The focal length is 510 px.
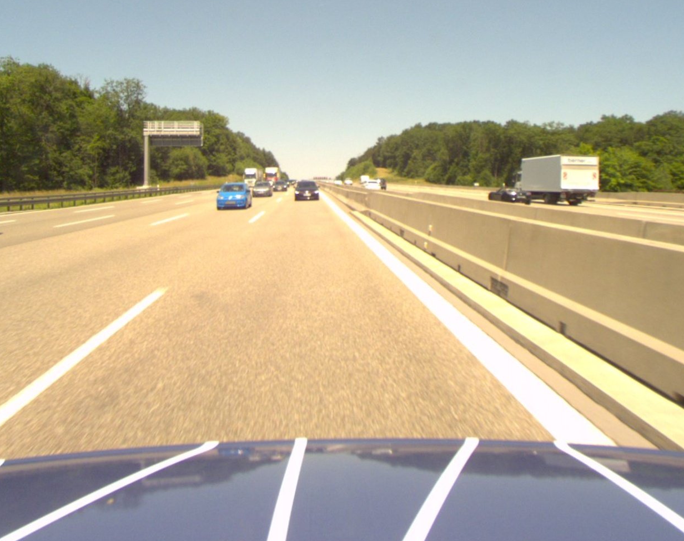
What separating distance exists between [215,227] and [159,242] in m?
4.39

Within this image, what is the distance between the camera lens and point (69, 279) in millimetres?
8661

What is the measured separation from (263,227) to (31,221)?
12531 mm

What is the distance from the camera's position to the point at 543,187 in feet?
123

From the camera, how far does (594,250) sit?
25.4 ft

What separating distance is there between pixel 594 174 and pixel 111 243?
97.7 ft

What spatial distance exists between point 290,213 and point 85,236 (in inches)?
400

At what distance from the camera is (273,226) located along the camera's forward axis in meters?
17.8

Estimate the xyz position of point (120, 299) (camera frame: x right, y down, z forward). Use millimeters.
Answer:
(-3230, 407, 7205)

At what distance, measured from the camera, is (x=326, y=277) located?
341 inches

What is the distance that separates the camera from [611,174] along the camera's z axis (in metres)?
32.8

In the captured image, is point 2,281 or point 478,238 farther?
point 2,281

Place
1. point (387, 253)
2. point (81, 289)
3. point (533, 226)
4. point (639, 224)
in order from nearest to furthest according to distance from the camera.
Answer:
point (81, 289), point (533, 226), point (387, 253), point (639, 224)

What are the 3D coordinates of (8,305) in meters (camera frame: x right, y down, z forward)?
(-4.73, 0.49, 6.92)

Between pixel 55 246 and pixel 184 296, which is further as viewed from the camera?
pixel 55 246

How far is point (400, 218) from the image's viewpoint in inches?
492

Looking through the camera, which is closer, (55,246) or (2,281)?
(2,281)

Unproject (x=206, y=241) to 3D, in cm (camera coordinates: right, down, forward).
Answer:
(-375, -82, 1359)

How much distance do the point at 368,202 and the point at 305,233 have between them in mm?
4642

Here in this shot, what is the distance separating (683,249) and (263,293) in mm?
5215

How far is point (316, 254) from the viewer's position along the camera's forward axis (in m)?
11.1

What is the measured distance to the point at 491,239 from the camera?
666cm

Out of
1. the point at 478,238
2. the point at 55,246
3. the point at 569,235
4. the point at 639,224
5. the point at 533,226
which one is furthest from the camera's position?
the point at 639,224
